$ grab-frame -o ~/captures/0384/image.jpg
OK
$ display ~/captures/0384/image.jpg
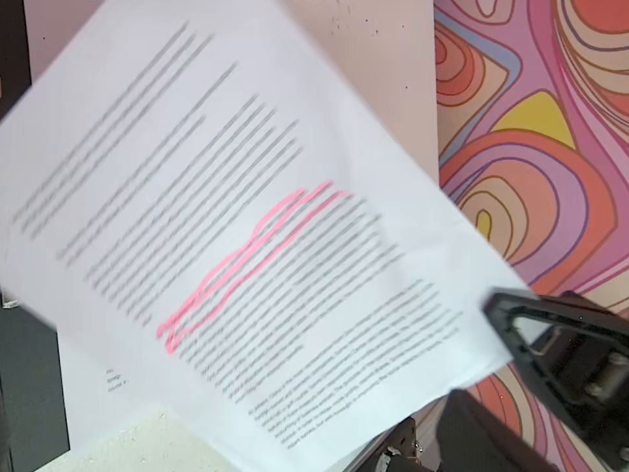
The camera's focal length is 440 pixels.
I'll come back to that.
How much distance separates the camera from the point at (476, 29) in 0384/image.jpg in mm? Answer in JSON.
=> {"answer_mm": 799}
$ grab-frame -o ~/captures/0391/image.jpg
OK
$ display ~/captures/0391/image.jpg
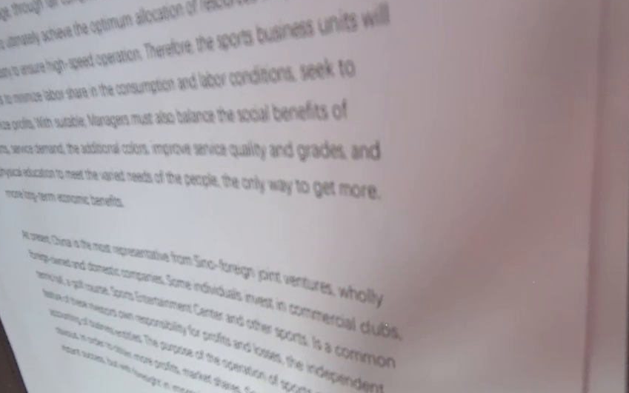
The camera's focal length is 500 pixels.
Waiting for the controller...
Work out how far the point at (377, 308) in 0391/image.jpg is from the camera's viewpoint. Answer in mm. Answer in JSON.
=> {"answer_mm": 104}
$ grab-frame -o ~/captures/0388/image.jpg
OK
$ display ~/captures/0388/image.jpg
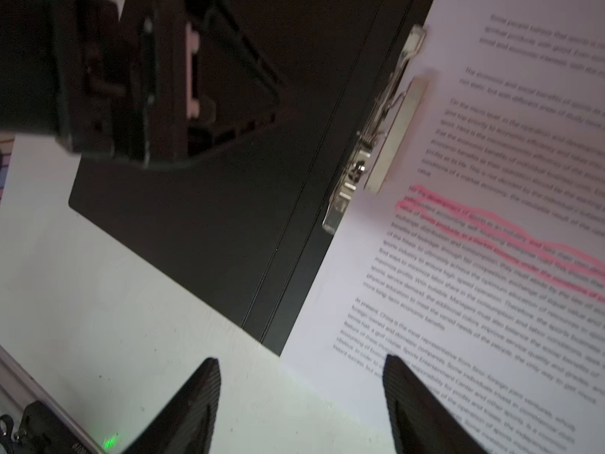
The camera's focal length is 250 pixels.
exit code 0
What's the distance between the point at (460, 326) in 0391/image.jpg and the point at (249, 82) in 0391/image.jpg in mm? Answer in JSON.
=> {"answer_mm": 63}
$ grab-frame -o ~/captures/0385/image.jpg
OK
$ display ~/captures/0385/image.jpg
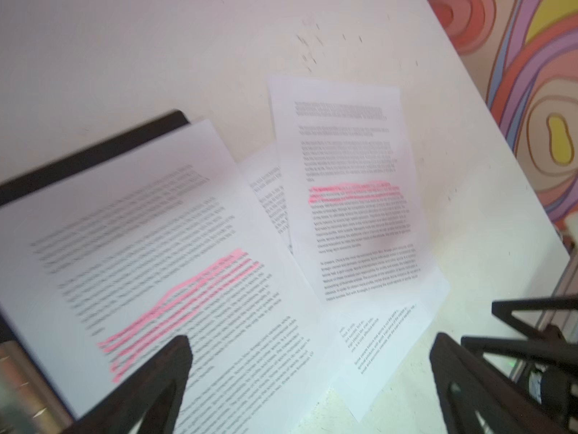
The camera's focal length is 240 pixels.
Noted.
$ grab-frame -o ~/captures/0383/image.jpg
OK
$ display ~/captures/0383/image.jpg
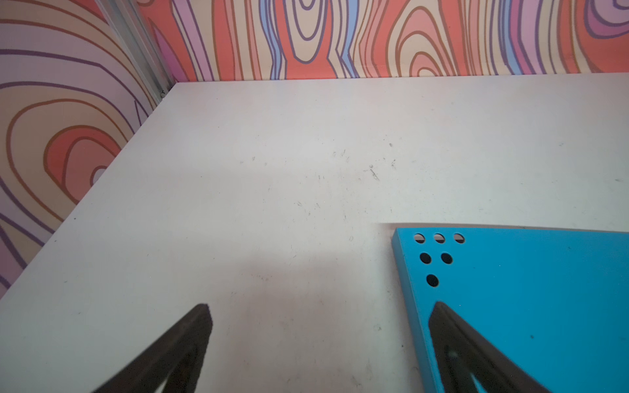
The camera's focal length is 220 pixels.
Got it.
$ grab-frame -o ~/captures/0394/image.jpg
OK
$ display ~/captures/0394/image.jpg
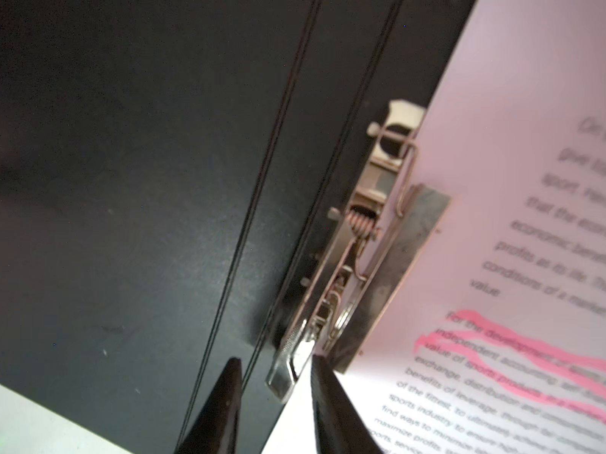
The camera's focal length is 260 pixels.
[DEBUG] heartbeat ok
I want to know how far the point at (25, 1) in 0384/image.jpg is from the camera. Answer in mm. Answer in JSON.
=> {"answer_mm": 231}
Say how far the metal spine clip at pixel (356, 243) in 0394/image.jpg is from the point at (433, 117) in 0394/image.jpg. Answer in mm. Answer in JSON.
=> {"answer_mm": 40}
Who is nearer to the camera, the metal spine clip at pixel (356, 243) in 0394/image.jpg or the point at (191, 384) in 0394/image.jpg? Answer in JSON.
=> {"answer": "metal spine clip at pixel (356, 243) in 0394/image.jpg"}
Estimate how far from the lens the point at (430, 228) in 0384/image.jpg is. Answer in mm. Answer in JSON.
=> {"answer_mm": 286}
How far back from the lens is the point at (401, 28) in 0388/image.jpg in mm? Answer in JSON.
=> {"answer_mm": 178}
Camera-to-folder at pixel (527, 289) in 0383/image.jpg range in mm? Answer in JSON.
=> {"answer_mm": 145}
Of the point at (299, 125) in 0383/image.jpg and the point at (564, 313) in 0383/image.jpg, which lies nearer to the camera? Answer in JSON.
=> {"answer": "point at (564, 313) in 0383/image.jpg"}
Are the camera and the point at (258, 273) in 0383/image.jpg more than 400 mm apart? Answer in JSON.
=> {"answer": false}
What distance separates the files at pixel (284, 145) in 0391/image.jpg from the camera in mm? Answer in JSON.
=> {"answer_mm": 109}
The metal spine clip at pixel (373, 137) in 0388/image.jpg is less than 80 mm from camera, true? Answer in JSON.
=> {"answer": false}
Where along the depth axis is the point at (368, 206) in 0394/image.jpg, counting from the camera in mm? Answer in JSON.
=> {"answer_mm": 83}
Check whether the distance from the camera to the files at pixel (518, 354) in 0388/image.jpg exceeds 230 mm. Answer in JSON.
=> {"answer": false}
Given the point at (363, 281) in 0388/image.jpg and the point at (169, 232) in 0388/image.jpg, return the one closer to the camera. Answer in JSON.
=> {"answer": "point at (363, 281) in 0388/image.jpg"}
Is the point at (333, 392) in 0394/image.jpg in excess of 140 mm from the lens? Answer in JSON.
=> {"answer": false}
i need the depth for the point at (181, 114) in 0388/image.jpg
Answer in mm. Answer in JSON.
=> {"answer_mm": 97}
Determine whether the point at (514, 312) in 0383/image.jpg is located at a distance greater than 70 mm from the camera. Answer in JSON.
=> {"answer": true}
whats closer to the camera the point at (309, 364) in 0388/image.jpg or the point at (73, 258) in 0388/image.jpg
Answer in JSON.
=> {"answer": "point at (309, 364) in 0388/image.jpg"}
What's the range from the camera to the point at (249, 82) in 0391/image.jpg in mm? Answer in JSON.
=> {"answer_mm": 110}
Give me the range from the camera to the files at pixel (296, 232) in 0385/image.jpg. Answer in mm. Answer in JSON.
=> {"answer_mm": 282}
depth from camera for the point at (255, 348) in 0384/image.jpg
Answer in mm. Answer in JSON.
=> {"answer_mm": 287}
